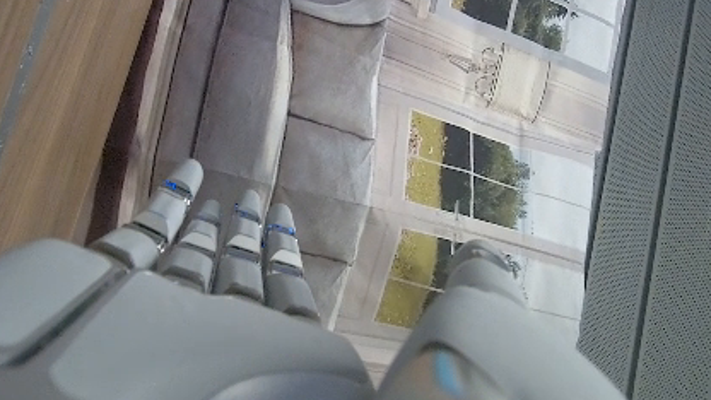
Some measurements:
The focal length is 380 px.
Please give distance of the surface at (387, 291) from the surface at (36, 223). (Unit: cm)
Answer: 47.2cm
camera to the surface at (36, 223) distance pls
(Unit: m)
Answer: 0.336m
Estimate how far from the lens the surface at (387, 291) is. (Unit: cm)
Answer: 61.9cm
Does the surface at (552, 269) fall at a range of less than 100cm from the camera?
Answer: yes
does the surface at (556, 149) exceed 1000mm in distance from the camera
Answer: no
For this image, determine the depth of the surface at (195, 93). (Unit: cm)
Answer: 51.3cm
